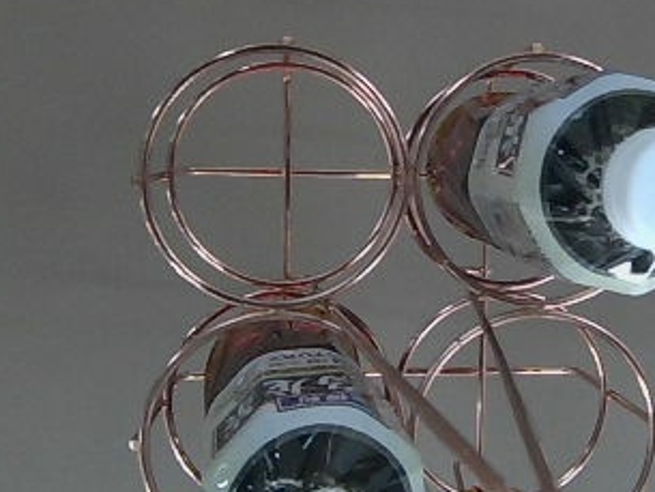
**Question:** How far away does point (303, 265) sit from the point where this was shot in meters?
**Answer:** 0.57

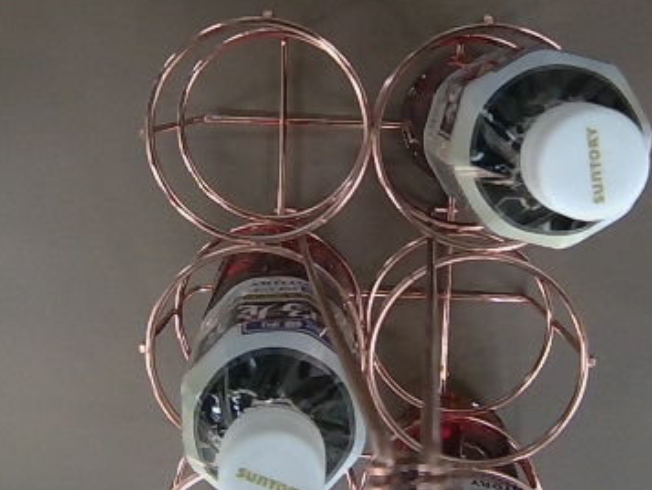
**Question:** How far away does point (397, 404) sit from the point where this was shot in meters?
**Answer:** 0.46

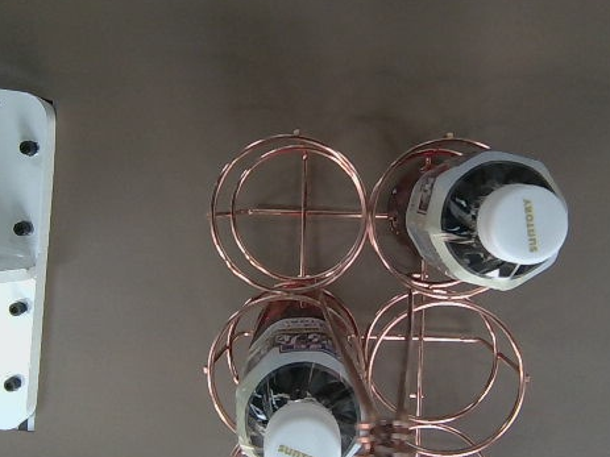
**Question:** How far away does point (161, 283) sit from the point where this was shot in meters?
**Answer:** 0.47

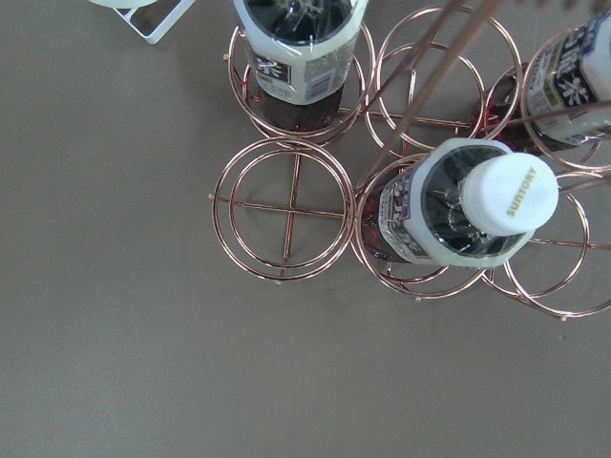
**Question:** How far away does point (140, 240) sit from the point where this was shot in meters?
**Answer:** 0.39

